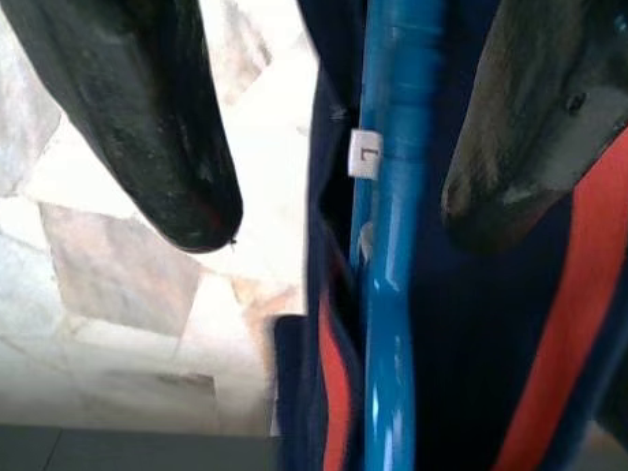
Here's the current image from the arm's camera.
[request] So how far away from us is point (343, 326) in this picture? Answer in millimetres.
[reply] About 101 mm.
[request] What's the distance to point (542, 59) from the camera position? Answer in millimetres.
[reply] About 65 mm.
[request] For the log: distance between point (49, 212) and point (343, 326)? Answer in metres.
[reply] About 1.005 m.
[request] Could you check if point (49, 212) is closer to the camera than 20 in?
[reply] No.
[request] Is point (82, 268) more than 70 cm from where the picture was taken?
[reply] Yes.
